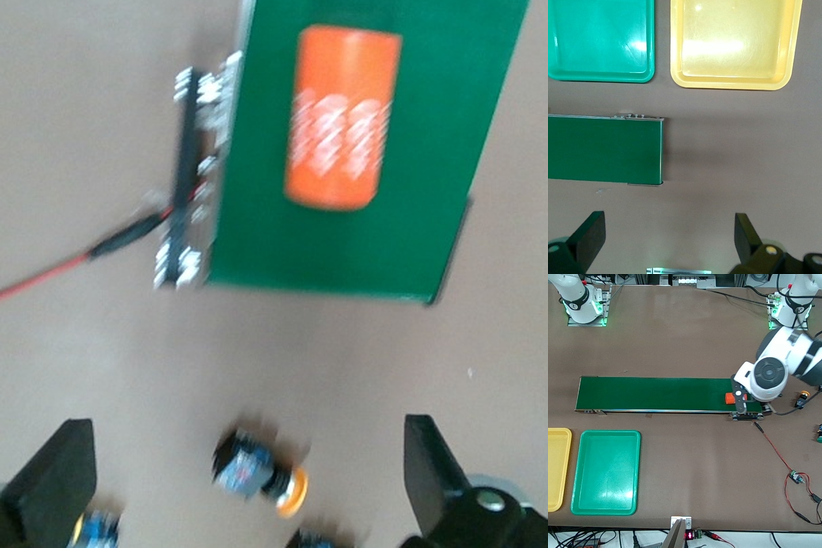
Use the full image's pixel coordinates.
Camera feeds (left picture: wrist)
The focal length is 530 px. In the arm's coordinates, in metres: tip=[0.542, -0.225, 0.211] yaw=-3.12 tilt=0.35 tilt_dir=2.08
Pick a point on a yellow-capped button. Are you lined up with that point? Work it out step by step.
Yellow-capped button: pixel (257, 472)
Spot straight below the gripper: (223, 241)
Offset right in the picture ≈ 0.014 m
Offset up in the picture ≈ -0.221 m
Picture right, in the arm's axes = (cos(yaw), sin(yaw)) = (cos(-3.12), sin(-3.12)) = (-1.000, -0.022)
Picture up, in the arm's axes = (-sin(yaw), cos(yaw)) = (0.022, -1.000)
Move = offset right × picture right + offset up × picture up = 0.014 × (-1.000, -0.022) + (-0.221) × (0.022, -1.000) = (-0.019, 0.221) m
New position = tip + move = (0.542, -0.225) + (-0.019, 0.221) = (0.523, -0.004) m
Distance to move = √((-0.019)² + 0.221²) = 0.222 m
Lined up (within 0.02 m)? 0.222 ≥ 0.02, so no
